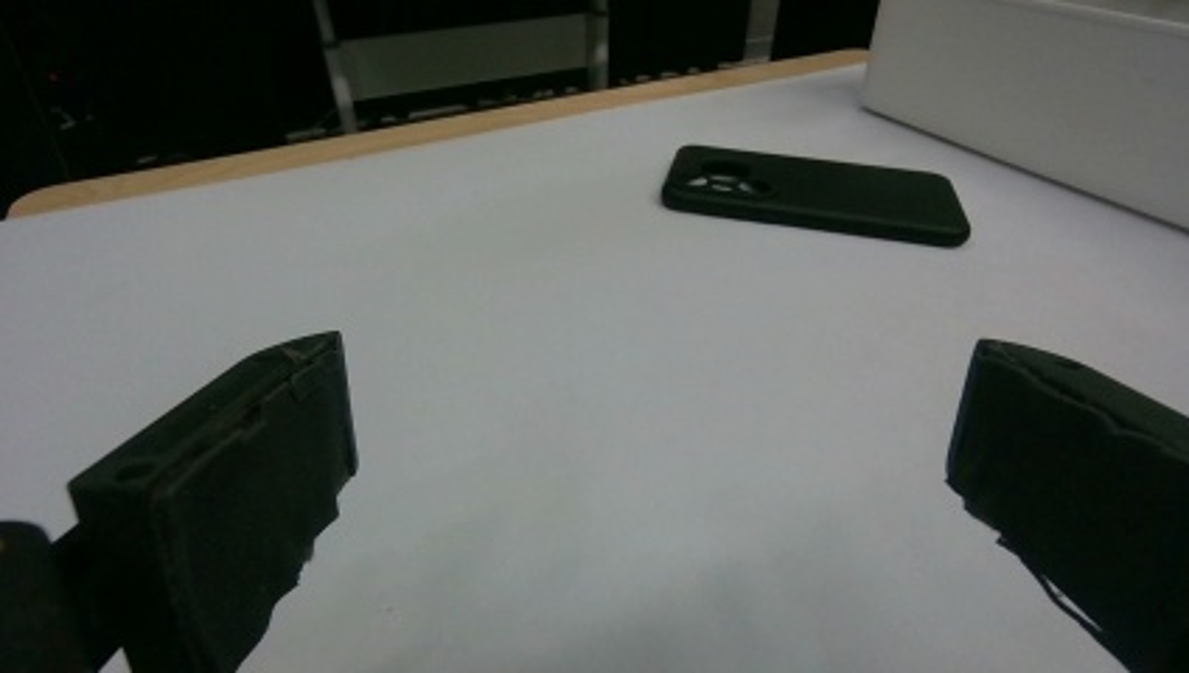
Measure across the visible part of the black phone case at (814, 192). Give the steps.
Actual span ≈ 16.0 cm
Edges: (670, 173), (962, 213)
Span in the image = √((962 - 670)² + (213 - 173)²) = 295 px
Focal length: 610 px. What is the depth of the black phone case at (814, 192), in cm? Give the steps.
Distance = focal length · actual span / span in the image = 610 · 16.0 / 295 = 33.1 cm
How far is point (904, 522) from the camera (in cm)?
18.8
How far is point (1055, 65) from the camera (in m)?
0.35
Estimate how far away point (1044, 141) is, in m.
0.37
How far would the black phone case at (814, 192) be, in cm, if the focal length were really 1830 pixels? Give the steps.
Distance = focal length · actual span / span in the image = 1830 · 16.0 / 295 = 99.3 cm
